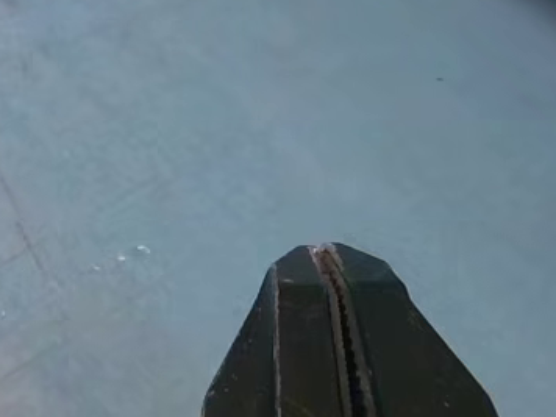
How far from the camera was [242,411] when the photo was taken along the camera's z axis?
0.217 feet

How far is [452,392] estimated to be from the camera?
2.65 inches

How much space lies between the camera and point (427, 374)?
2.71 inches

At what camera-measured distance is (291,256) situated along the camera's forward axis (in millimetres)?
89

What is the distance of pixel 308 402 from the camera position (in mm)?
66

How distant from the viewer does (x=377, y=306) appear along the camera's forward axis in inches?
3.01

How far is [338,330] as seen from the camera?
0.244ft

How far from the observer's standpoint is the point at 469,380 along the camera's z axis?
0.069 meters

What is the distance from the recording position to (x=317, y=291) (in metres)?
0.079
